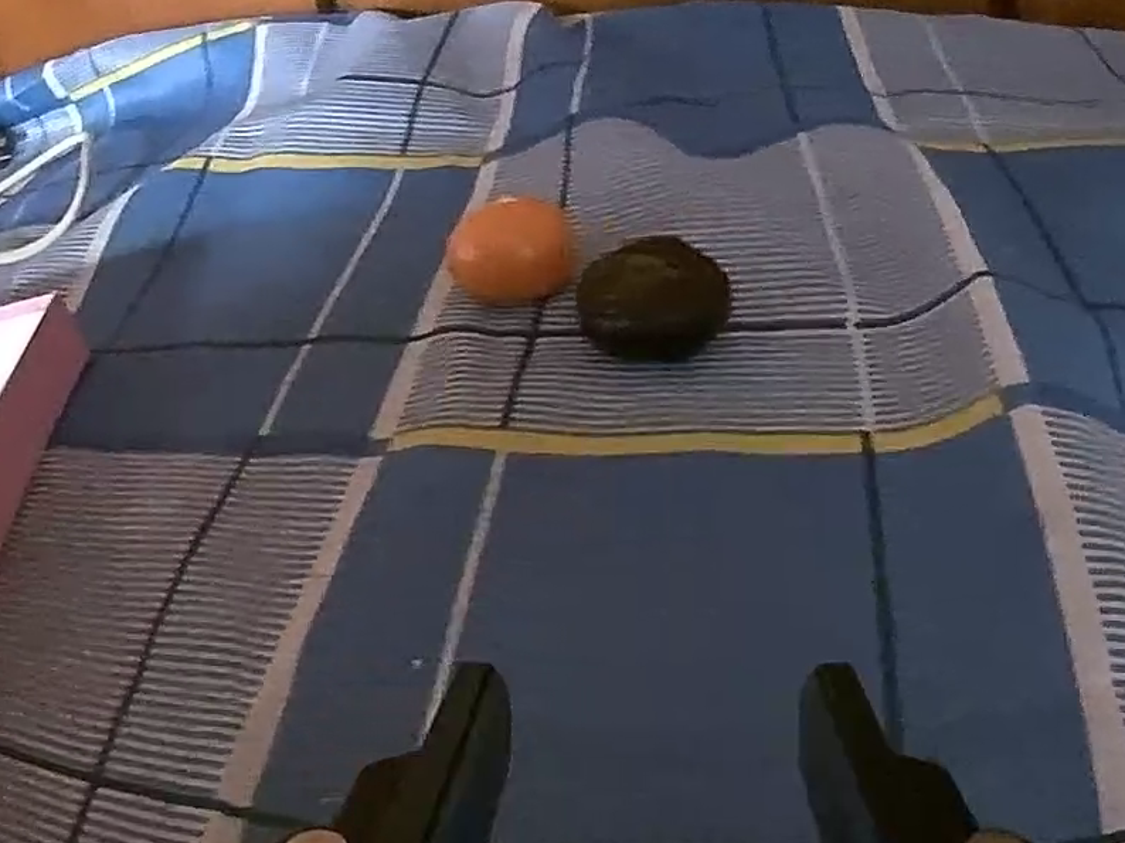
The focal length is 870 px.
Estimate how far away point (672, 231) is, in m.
0.278
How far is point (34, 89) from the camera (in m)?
0.434
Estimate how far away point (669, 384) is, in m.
0.234
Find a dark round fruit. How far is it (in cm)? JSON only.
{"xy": [652, 299], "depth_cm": 23.1}
